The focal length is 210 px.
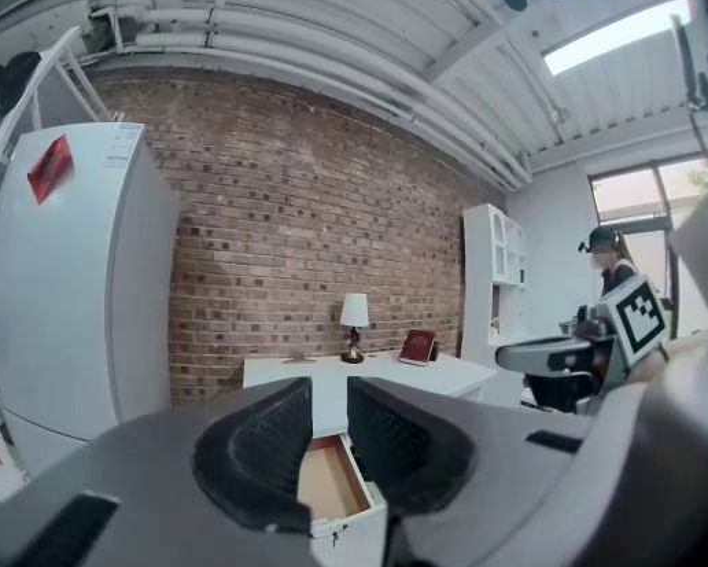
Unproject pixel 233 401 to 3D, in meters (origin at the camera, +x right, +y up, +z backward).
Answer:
(-0.045, -0.047, -0.066)

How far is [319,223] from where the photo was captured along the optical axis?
1150mm

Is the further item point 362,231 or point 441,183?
point 441,183

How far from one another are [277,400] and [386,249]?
1372mm

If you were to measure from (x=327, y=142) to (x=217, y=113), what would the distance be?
0.713 meters

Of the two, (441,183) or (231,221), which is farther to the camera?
(441,183)

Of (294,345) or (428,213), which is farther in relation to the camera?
(428,213)

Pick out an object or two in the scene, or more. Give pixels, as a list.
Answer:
- drawer [328,478]

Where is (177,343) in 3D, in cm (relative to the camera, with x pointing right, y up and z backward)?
(-84.7, -31.3, -77.6)

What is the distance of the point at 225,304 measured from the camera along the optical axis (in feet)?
2.959

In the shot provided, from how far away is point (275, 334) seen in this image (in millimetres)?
1028

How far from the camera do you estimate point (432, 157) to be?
170.3 centimetres

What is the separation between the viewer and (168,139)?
690mm

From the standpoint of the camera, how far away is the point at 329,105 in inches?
46.56

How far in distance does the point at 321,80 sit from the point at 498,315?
102.21 inches

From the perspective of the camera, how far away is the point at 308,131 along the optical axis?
1104 millimetres

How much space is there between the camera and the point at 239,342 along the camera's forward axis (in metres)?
0.934

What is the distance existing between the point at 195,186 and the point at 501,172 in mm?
2831
